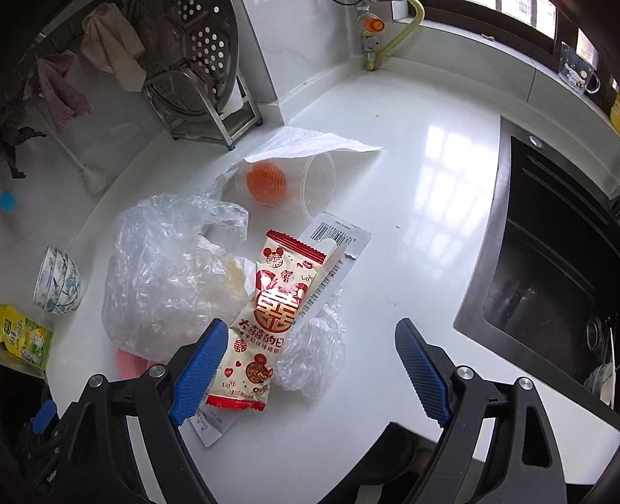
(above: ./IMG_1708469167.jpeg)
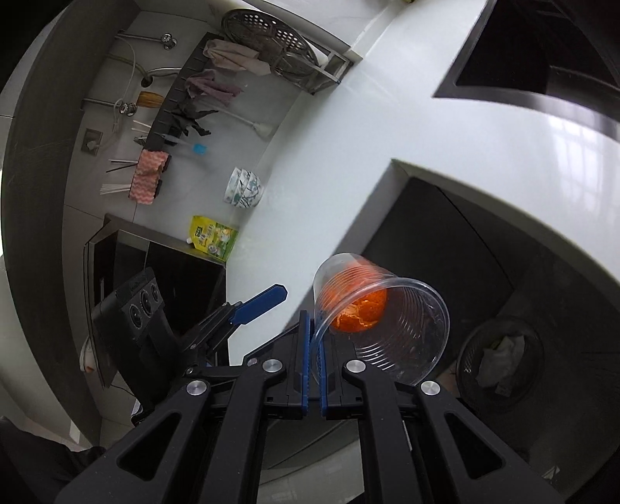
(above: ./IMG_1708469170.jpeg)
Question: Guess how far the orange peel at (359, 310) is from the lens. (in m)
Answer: 0.151

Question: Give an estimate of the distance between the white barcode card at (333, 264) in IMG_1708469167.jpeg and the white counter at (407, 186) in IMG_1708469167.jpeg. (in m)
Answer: 0.149

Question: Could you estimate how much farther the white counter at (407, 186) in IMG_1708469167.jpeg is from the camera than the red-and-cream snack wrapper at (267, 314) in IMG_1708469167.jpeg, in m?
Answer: 0.098

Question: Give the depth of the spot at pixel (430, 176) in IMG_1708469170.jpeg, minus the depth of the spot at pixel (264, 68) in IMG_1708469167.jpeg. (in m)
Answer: -0.044

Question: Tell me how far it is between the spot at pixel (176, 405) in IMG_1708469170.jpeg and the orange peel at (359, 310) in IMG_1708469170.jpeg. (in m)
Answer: 0.121

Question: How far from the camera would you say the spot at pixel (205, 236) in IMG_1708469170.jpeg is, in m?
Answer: 0.796

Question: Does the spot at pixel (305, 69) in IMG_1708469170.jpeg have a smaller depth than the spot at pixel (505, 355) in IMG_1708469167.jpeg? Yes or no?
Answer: no

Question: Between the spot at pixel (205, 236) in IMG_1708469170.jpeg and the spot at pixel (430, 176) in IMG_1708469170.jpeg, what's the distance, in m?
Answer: 0.769

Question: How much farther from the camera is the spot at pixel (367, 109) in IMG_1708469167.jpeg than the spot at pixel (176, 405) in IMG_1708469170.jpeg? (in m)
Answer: 0.272

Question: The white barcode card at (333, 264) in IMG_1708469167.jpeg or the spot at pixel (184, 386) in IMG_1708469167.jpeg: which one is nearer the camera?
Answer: spot at pixel (184, 386) in IMG_1708469167.jpeg

